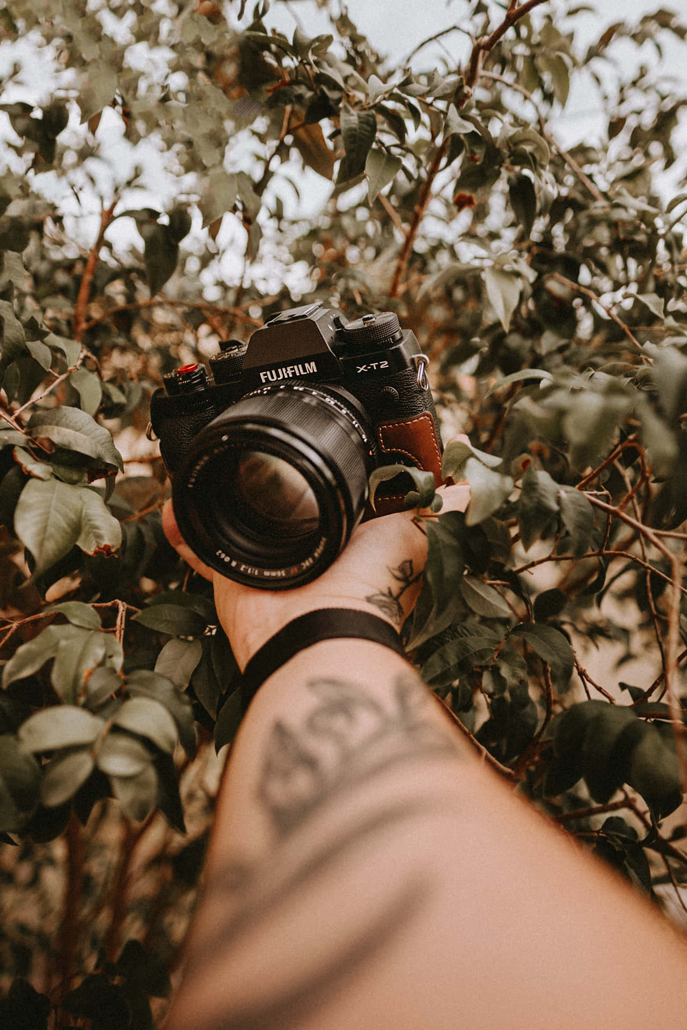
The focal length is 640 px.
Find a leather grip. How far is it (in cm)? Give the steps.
Pixel: (406, 447)
Edges: (382, 514), (423, 412)
Size in the image = sqrt((423 - 382)**2 + (514 - 412)**2) = 110 px
Physical size ~ 4.9 cm
Distance = focal length * physical size / size in the image = 640 * 4.9 / 110 = 28.5 cm
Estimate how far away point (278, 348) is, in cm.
28.8
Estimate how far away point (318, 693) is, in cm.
19.4
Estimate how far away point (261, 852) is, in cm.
16.9
